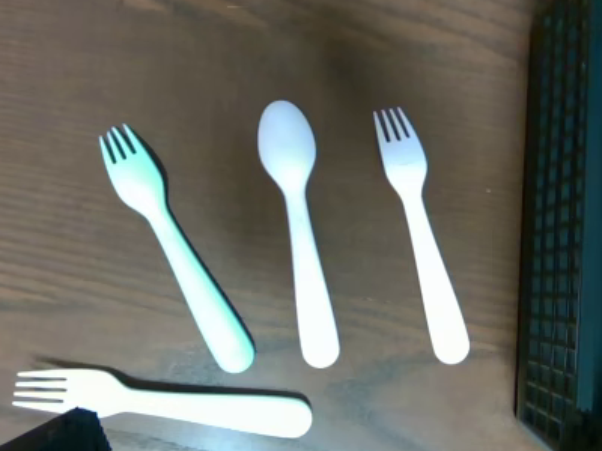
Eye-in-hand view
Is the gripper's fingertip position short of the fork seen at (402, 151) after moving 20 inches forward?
No
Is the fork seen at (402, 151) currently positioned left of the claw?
No
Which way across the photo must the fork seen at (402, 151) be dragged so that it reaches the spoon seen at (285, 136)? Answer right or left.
Left
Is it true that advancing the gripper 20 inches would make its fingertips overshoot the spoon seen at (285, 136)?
Yes
